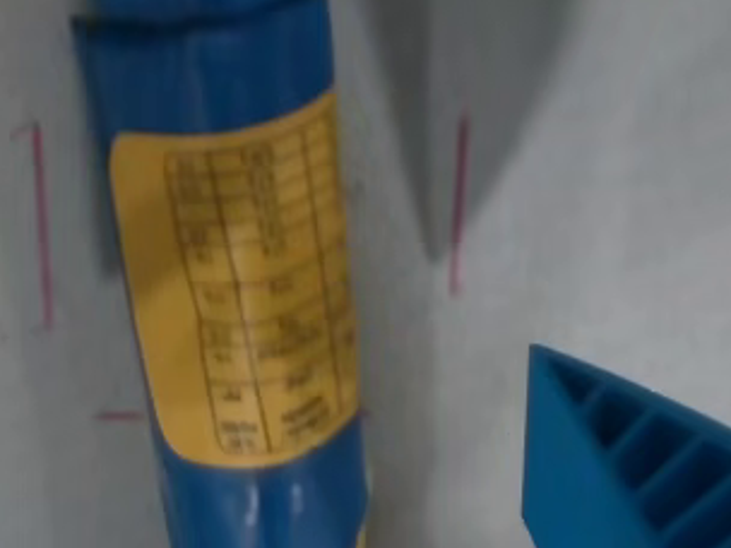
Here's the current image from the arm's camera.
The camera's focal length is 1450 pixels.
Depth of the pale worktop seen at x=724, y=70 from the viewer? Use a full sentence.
From where the picture was taken, the pale worktop seen at x=724, y=70 is about 0.227 meters away.

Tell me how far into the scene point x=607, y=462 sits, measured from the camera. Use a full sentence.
Point x=607, y=462 appears at a camera distance of 0.130 meters.

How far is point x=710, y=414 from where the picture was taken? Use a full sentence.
The estimated depth of point x=710, y=414 from the camera is 0.248 meters.

